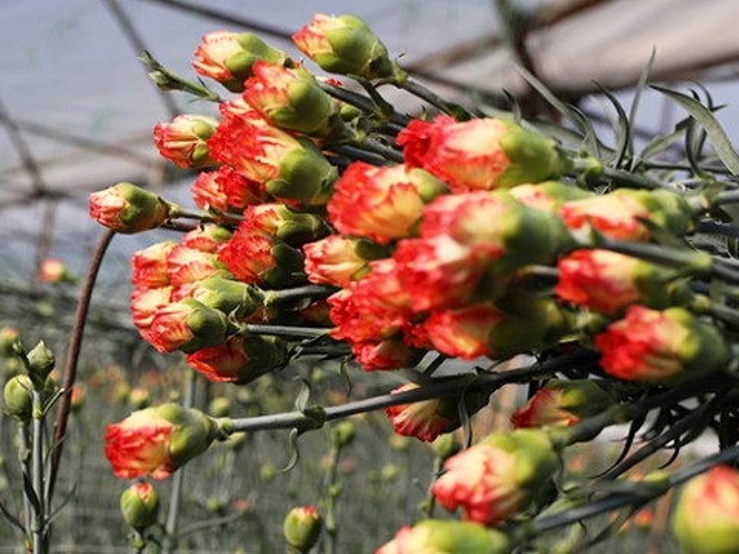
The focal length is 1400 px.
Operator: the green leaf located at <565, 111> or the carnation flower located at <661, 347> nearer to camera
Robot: The carnation flower
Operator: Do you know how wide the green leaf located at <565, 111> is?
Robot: 0.5 centimeters
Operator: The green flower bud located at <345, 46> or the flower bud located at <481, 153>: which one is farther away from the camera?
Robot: The green flower bud
